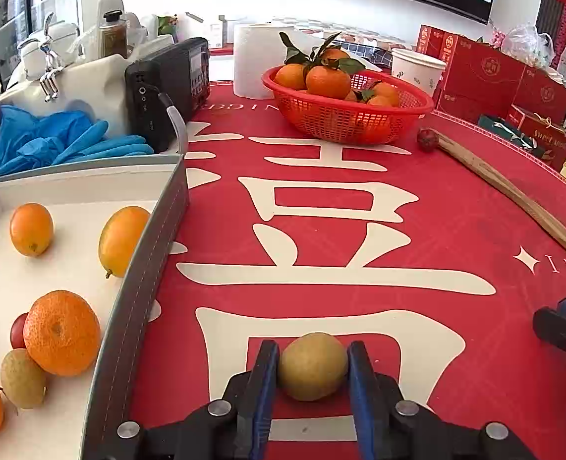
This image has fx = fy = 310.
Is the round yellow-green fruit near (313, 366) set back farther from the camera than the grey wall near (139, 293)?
No
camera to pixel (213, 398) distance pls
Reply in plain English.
The distance from the camera to pixel (213, 398) comes out to 0.109 m.
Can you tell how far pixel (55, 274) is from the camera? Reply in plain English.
The picture puts pixel (55, 274) at a depth of 0.150 m.
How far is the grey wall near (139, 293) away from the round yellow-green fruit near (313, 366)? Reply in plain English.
The round yellow-green fruit near (313, 366) lies at a distance from the grey wall near (139, 293) of about 0.082 m.
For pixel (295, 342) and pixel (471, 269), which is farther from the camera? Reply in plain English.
Ranking pixel (295, 342) and pixel (471, 269) by depth, the farther comes out as pixel (471, 269).
